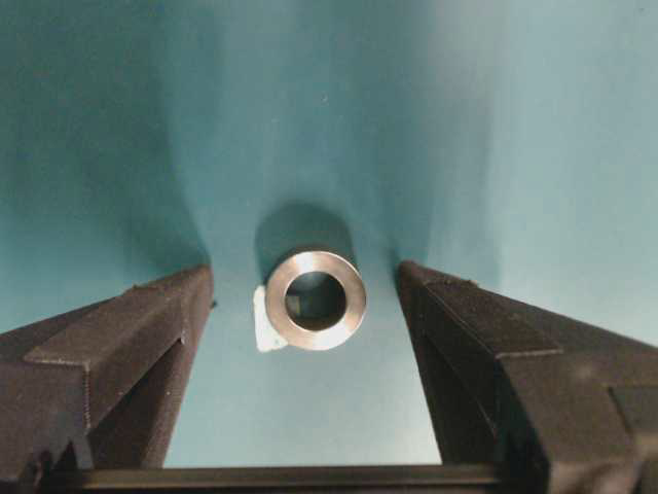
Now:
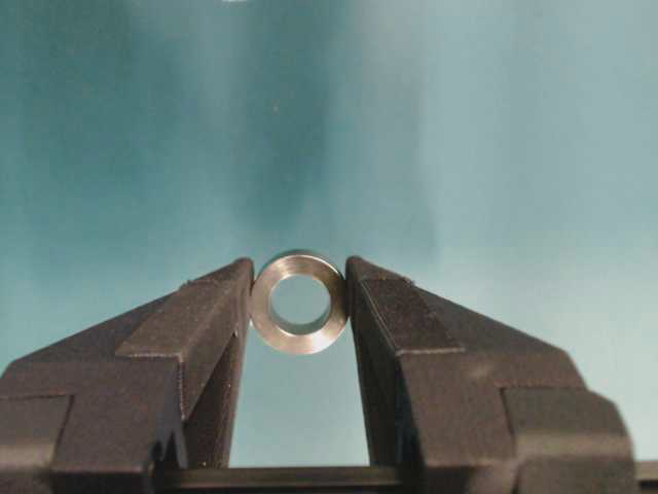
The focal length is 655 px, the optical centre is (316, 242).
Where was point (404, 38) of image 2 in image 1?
[496, 27]
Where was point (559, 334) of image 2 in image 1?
hidden
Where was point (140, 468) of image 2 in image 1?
on the gripper
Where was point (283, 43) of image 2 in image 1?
[346, 20]
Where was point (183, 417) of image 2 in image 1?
on the gripper
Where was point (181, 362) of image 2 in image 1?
on the gripper
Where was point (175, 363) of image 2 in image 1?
on the gripper
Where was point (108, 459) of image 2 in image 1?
on the gripper
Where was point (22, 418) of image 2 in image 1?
on the gripper
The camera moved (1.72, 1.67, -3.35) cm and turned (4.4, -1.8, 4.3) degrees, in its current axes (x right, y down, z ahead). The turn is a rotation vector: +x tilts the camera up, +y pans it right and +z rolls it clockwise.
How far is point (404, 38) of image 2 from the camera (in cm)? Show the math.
Same point in image 1: (496, 27)
Lens distortion: small
Corrected for the turn = (496, 27) rotated by (-4.4, 1.8, -4.3) degrees = (499, 66)
Shift in x = 499 - 404 = 95 px
Pixels from centre = 499 - 316 = 183 px
Depth = (focal length · move right - pixels from centre · move ahead) / shift = (655 · 1.72 - 183 · (-3.35)) / 95 = (1126.6 - (-613.05)) / 95 = 1739.65 / 95 = 18.3 cm
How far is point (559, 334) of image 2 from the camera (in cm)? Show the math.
Same point in image 1: hidden, so can't triangulate
Estimated depth ≈ 19.9 cm
